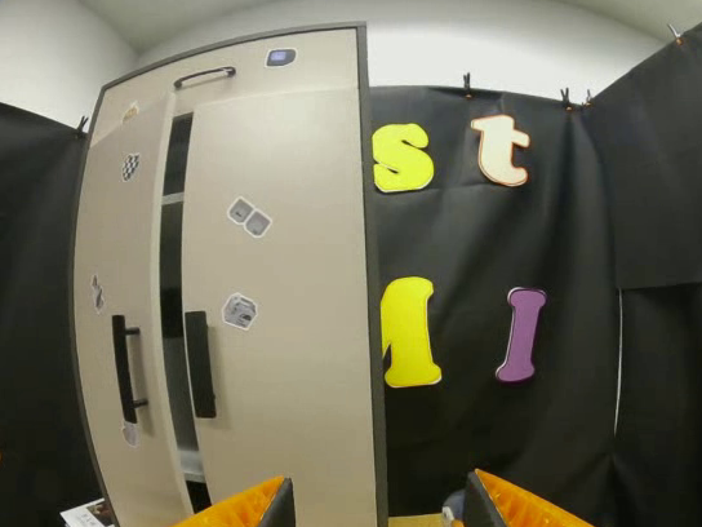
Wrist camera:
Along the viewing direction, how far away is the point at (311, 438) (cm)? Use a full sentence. From where the picture was taken, the point at (311, 438) is about 45 cm away.
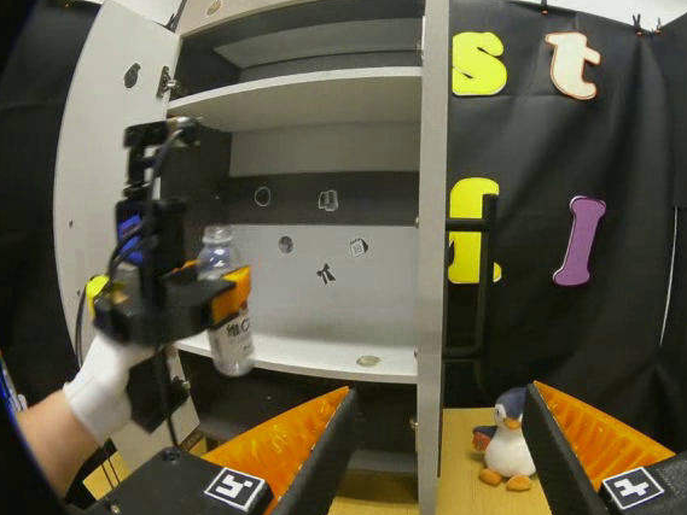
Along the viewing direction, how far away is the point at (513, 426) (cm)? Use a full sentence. From where the picture was taken, the point at (513, 426) is about 54 cm away.
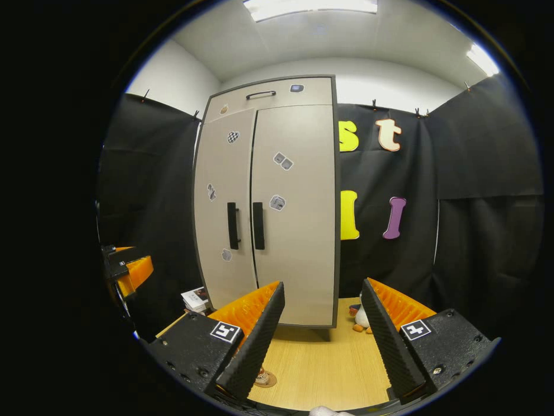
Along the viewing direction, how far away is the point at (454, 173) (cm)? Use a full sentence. From where the picture was taken, the point at (454, 173) is about 74 cm away.
